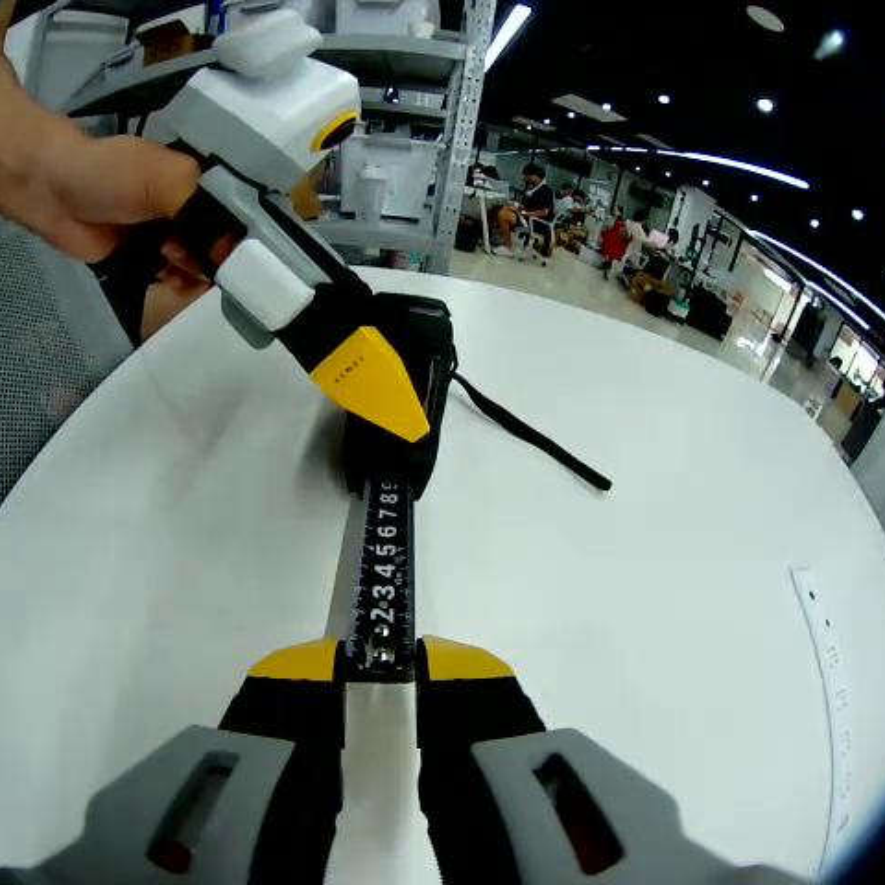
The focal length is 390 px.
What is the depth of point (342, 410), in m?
0.253
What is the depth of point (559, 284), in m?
3.484
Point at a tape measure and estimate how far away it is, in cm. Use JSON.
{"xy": [382, 644], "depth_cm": 11.4}
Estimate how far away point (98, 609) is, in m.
0.131
